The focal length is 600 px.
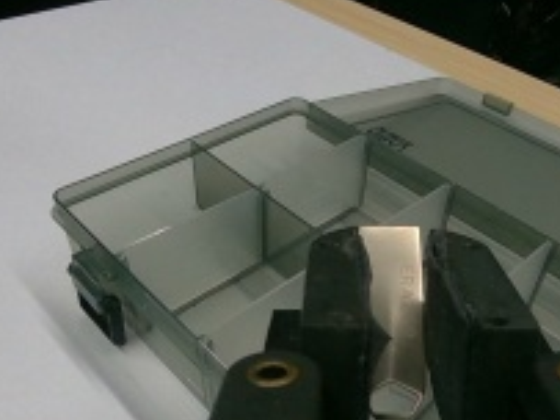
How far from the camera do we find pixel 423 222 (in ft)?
0.80

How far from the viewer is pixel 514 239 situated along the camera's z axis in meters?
0.23

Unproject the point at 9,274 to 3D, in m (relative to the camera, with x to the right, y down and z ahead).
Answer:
(-0.112, 0.028, 0.263)

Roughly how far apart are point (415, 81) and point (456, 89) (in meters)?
0.03

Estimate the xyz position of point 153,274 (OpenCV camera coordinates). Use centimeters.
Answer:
(-4.6, 2.4, 22.6)

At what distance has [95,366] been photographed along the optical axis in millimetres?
226

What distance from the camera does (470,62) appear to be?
1.612 ft

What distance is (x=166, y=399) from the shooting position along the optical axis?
0.21 meters

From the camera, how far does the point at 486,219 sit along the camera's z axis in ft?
0.79

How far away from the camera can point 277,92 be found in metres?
0.40

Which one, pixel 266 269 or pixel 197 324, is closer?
pixel 197 324

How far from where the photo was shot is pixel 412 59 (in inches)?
18.96

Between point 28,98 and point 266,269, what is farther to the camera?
point 28,98

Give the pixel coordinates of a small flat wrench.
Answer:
(398, 330)

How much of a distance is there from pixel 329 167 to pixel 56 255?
0.13 m

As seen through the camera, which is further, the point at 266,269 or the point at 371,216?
the point at 371,216

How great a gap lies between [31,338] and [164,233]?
0.226 ft

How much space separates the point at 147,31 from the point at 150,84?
0.08m
